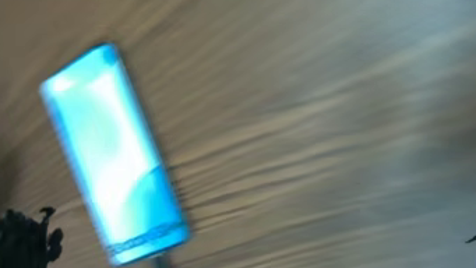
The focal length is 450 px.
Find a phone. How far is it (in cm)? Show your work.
Pixel: (116, 158)
Opposite edges: (75, 61), (154, 254)
Apparent span = √((154 - 75)² + (254 - 61)²) = 209 px
Real span ≈ 15.6 cm
Depth = focal length × real span / apparent span = 450 × 15.6 / 209 = 33.6 cm
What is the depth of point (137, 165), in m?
0.328
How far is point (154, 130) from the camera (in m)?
0.332
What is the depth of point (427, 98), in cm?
25.7
